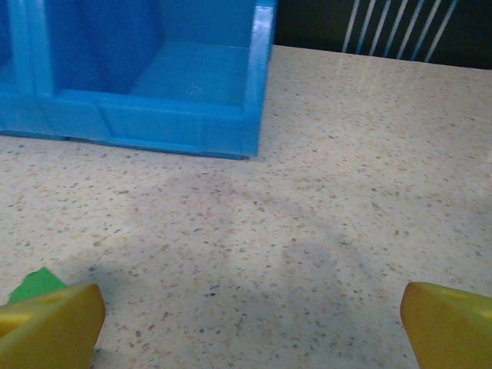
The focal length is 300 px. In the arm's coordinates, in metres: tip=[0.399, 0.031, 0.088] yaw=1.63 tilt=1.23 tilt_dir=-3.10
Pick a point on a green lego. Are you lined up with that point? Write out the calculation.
Green lego: at (31, 284)
Where the gripper would land if it went straight down: (242, 365)
Gap right in the image ≈ -0.102 m
Gap up in the image ≈ 0.025 m
Image right, in the arm's axes = (cos(yaw), sin(yaw)) = (cos(1.63), sin(1.63)) = (-0.059, 0.998)
Image up, in the arm's axes = (-sin(yaw), cos(yaw)) = (-0.998, -0.059)
Move = gap right × image right + gap up × image up = -0.102 × (-0.059, 0.998) + 0.025 × (-0.998, -0.059) = (-0.019, -0.103) m
New position = tip + move = (0.399, 0.031) + (-0.019, -0.103) = (0.380, -0.072) m
Length of the move = √((-0.019)² + (-0.103)²) = 0.105 m
Lined up (within 0.02 m)? 0.105 ≥ 0.02, so no
